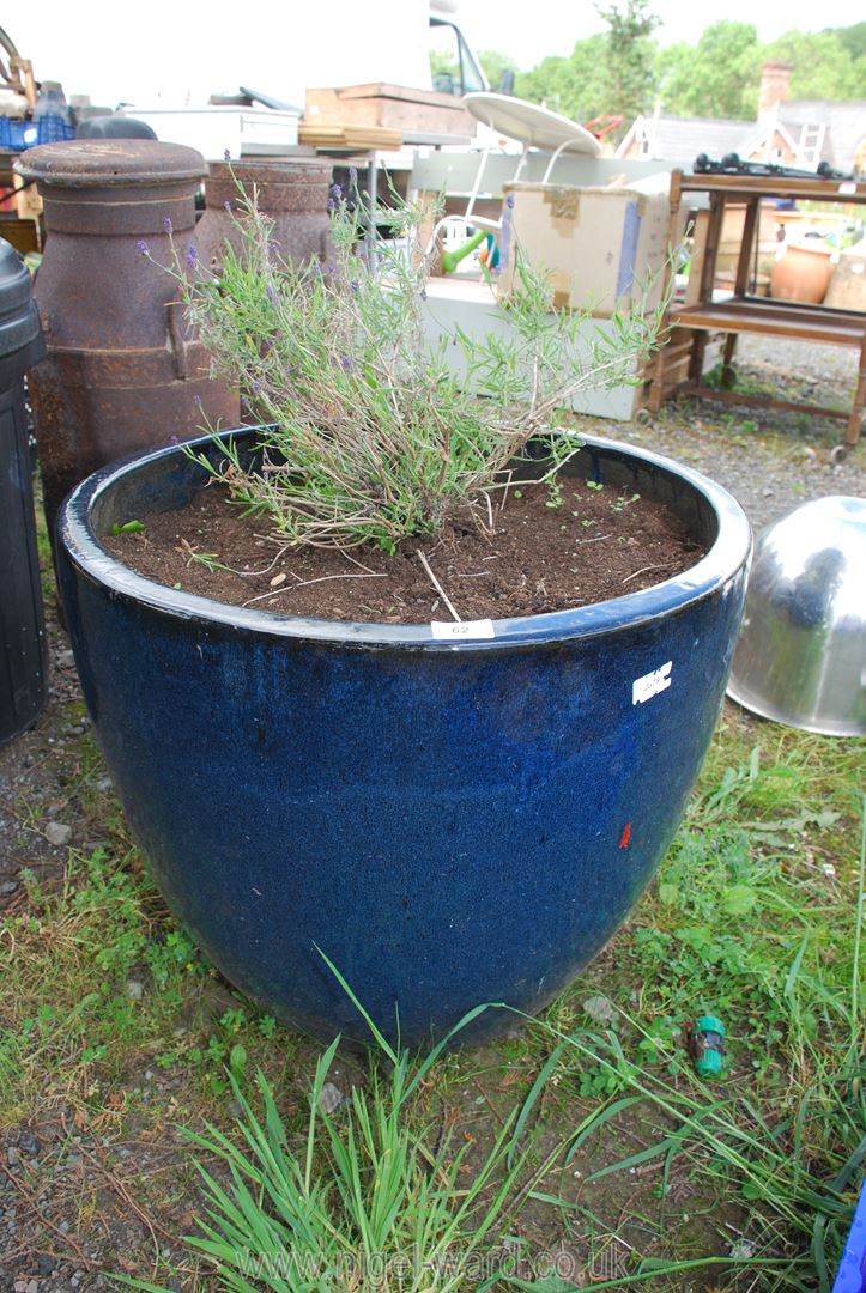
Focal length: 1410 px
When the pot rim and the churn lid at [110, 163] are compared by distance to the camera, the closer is the pot rim.
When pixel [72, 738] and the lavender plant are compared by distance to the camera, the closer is the lavender plant.
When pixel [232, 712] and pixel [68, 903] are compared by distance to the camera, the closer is pixel [232, 712].
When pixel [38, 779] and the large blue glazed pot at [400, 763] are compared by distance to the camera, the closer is the large blue glazed pot at [400, 763].
